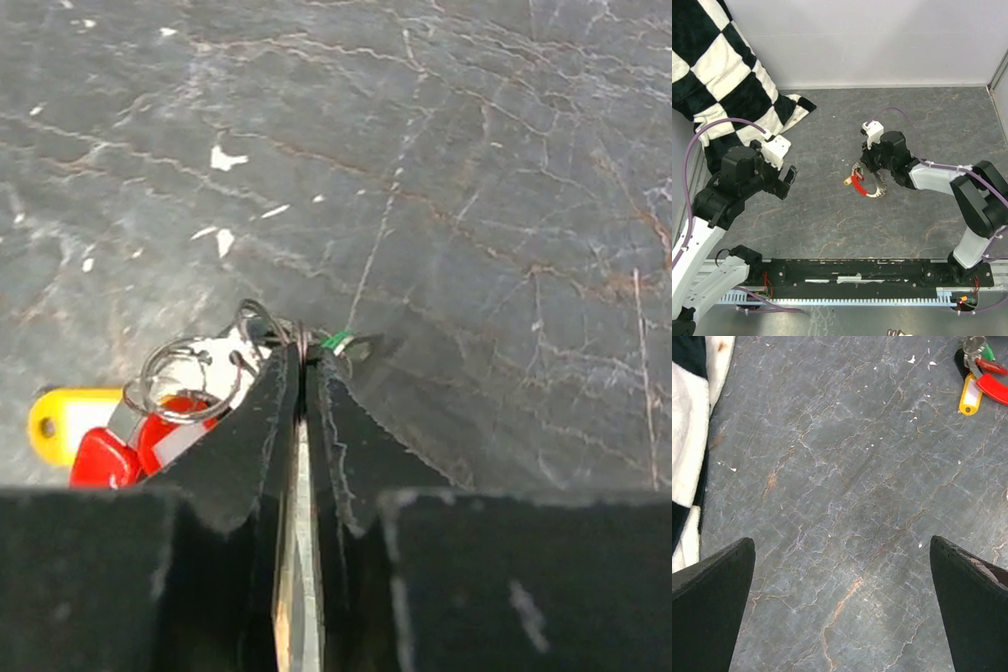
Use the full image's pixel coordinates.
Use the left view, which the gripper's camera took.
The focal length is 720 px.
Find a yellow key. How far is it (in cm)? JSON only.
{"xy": [65, 420], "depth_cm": 20.7}
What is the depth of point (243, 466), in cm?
8.6
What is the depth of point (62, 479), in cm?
20.7
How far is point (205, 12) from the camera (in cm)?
22.3
